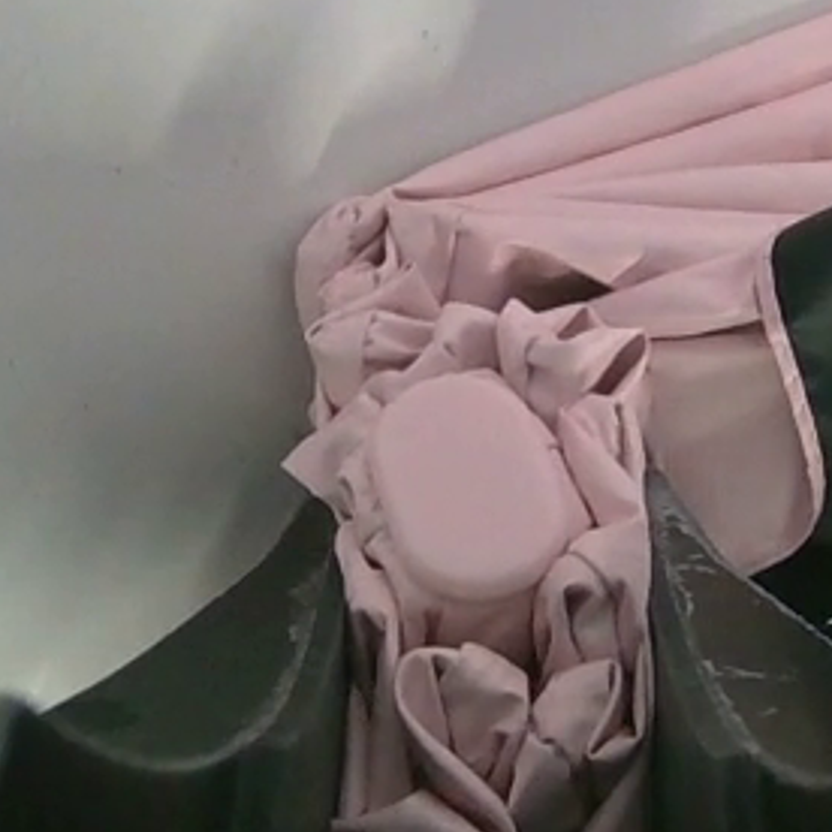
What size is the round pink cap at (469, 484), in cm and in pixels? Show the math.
Real span ≈ 2.4 cm
Edges: (422, 381), (519, 592)
Apparent span = √((519 − 422)² + (592 − 381)²) = 232 px
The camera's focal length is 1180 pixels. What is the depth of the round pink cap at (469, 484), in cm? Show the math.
Depth = focal length × real span ÷ apparent span = 1180 × 2.4 ÷ 232 = 12.2 cm
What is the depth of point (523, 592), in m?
0.115
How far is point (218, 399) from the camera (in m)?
0.137
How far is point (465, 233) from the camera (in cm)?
15.0
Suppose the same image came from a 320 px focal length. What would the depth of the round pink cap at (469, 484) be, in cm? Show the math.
Depth = focal length × real span ÷ apparent span = 320 × 2.4 ÷ 232 = 3.3 cm
